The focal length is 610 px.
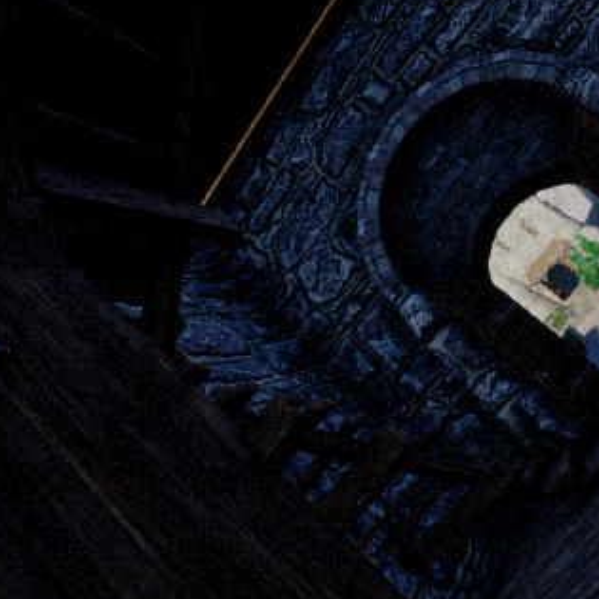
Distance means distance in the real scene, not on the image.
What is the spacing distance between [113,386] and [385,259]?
6.81 metres

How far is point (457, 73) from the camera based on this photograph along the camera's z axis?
23.9 feet

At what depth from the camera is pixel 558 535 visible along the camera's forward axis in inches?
206

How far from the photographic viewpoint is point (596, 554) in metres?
4.02

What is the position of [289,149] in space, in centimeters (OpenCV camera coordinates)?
(-9, -198, 833)

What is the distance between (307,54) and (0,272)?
7650mm

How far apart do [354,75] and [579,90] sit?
275 centimetres

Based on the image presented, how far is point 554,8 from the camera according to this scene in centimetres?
691

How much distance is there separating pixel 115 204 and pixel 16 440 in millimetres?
1769

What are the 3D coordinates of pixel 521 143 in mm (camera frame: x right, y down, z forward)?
(2746, -1885, 7405)

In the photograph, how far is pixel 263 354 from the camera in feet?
24.0

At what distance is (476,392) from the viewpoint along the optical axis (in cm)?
701

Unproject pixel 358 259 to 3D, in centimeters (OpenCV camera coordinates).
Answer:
(79, -49, 790)

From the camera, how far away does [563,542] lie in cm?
490

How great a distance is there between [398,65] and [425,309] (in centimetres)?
304

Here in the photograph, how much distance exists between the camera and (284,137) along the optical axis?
8.37 meters

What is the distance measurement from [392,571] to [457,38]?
6.01 metres

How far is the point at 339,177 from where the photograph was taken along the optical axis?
26.3ft
